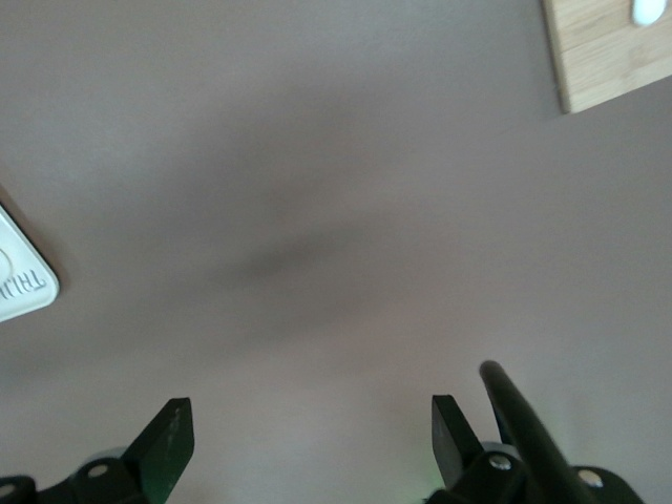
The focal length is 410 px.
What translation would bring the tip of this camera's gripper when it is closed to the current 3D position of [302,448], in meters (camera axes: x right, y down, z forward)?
(-0.041, 0.226, 0.427)

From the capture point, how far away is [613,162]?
39.6 cm

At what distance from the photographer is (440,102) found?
374mm

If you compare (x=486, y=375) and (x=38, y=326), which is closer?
(x=486, y=375)

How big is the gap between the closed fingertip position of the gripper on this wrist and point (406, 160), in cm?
29.1

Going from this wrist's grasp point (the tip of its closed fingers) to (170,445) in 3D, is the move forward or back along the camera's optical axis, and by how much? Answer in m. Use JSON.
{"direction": "back", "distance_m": 0.034}

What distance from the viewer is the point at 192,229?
437 millimetres

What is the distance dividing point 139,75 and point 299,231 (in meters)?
0.210

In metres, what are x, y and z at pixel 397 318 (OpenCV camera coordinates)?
(0.070, 0.077, 0.484)

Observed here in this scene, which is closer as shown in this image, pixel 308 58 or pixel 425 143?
pixel 308 58

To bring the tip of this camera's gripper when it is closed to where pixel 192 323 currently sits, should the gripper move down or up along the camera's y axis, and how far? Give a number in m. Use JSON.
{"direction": "down", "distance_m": 0.026}

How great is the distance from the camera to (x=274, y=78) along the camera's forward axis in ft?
1.207

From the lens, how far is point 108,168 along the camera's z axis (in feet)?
1.341

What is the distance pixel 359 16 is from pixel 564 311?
15.33 inches

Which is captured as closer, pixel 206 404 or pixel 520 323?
pixel 520 323

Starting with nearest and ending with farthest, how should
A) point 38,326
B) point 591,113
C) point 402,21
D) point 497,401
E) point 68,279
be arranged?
1. point 497,401
2. point 402,21
3. point 591,113
4. point 68,279
5. point 38,326

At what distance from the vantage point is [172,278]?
46.5cm

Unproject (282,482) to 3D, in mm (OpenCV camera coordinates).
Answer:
(-86, 357, 629)

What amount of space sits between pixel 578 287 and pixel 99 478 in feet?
1.608

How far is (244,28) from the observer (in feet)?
1.150

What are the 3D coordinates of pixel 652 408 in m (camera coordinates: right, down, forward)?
(0.423, 0.209, 0.542)

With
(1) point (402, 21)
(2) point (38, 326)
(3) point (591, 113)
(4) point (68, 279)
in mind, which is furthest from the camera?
(2) point (38, 326)

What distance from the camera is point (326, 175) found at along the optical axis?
408 mm

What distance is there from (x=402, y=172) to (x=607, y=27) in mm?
204

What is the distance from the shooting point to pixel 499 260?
447mm

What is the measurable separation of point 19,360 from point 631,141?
0.755 meters

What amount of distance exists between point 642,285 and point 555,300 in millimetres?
95
